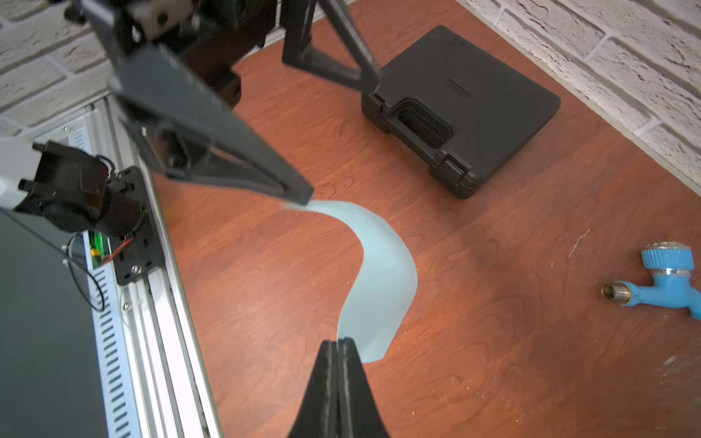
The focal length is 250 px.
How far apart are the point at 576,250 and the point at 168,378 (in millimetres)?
586

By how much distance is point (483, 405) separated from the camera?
0.292 m

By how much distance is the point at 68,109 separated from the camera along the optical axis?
52.4cm

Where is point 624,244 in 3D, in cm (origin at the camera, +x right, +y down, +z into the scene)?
(39.0, 3.6, 33.7)

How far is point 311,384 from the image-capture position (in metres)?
0.072

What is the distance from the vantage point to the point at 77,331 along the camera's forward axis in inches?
14.52

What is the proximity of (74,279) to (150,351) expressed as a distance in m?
0.181

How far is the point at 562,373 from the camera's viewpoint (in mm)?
295

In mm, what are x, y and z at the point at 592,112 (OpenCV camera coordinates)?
(416, -160, 404)

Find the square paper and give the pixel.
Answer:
(379, 272)

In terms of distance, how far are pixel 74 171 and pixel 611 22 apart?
0.778m

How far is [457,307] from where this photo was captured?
0.329 metres

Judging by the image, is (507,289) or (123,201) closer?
(507,289)

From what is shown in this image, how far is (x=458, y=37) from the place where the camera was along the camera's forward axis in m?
0.397

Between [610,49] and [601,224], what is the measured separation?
25.8 cm

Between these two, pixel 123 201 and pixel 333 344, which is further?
pixel 123 201

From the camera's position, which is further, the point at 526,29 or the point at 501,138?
the point at 526,29

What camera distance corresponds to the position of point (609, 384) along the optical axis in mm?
288
